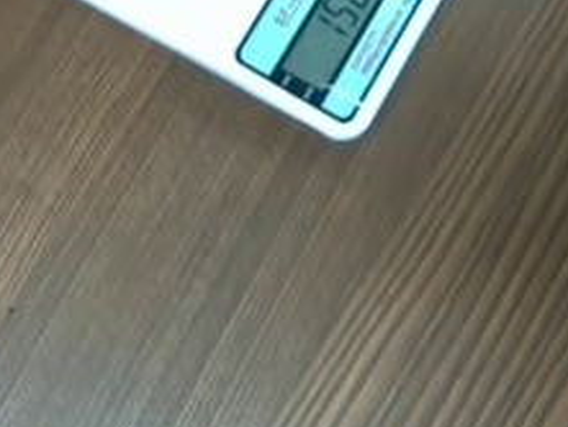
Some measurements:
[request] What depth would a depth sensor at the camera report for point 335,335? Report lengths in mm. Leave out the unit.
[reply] 348
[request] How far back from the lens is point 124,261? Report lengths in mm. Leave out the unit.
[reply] 359
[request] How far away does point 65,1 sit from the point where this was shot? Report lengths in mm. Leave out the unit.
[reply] 376
